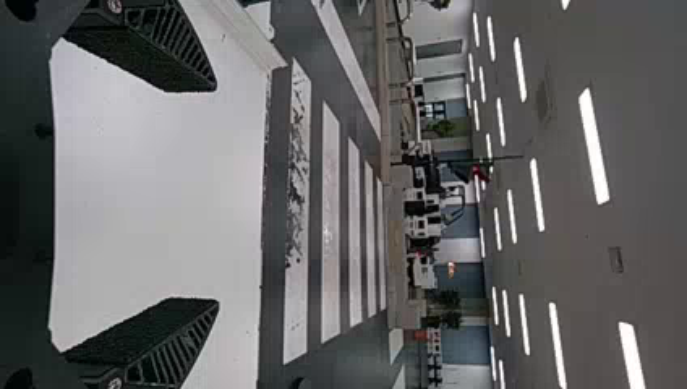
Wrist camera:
* **farther from camera (the spot at (292, 216) vs the spot at (551, 185)):** the spot at (551, 185)
* **more distant of the spot at (418, 316) / the spot at (297, 334):** the spot at (418, 316)
* **which farther the spot at (507, 333) or the spot at (159, 148):** the spot at (507, 333)
* **the spot at (243, 175) distance from viewpoint:** 0.57 metres
* **range the spot at (243, 175) to the spot at (551, 185):** 5.76 metres
* **distance between the spot at (297, 334) and the spot at (292, 216):** 0.85 metres
* **estimated 3D distance, the spot at (507, 333) to the spot at (159, 148):** 11.20 metres
